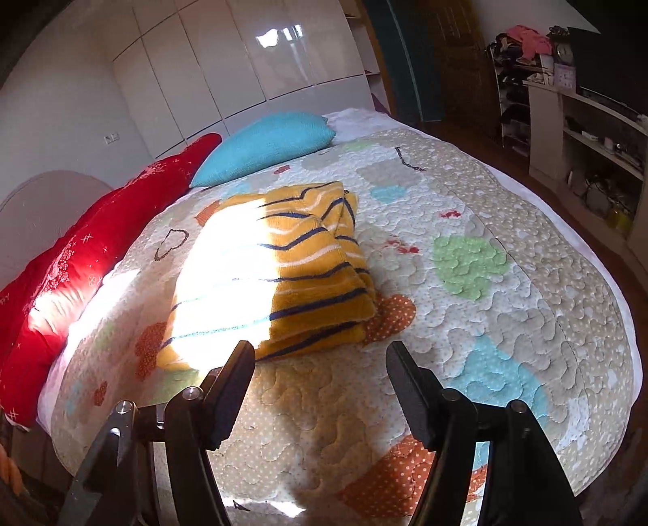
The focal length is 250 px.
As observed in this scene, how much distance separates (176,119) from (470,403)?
101.94 inches

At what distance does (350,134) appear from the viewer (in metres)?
0.70

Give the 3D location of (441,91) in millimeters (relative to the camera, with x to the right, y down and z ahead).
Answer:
(1530, -2359, 2195)

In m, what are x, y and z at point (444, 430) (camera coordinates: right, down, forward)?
(0.038, 0.046, 0.058)

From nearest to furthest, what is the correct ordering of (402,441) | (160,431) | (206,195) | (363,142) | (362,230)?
(160,431) < (402,441) < (362,230) < (363,142) < (206,195)

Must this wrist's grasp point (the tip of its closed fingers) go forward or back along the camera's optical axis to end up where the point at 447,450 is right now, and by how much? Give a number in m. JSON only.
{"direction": "back", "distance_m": 0.081}

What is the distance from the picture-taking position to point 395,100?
2.33 meters

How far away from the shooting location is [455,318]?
176 mm

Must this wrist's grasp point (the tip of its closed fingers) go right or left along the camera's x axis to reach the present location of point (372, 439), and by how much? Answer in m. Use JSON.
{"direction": "right", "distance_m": 0.033}

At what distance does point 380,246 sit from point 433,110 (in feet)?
10.90

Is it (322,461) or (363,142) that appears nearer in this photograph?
(322,461)

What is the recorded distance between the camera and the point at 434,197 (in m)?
0.30

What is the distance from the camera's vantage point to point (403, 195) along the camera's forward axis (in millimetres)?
324

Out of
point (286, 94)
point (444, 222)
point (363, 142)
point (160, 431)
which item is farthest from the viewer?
point (286, 94)

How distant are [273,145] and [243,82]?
1.68 m

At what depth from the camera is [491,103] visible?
4.699 ft

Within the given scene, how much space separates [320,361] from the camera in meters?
0.19

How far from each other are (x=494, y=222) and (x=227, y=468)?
360mm

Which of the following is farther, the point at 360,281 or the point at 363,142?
the point at 363,142

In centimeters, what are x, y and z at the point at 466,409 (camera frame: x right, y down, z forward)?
(4.7, 4.2, 6.2)

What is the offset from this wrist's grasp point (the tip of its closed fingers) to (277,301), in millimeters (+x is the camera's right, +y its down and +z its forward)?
(-32, -20, 49)

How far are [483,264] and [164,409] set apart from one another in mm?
261

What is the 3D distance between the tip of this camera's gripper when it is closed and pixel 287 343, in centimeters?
6.7

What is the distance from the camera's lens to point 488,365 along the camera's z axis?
0.14 metres

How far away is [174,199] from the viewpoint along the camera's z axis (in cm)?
80.3

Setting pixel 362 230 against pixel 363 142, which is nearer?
pixel 362 230

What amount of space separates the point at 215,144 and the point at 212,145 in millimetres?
25
